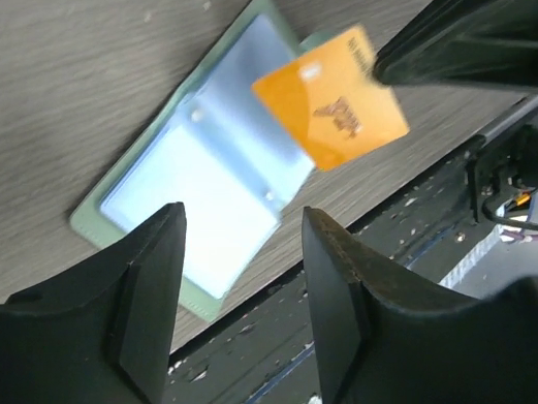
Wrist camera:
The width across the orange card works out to 4.5 centimetres.
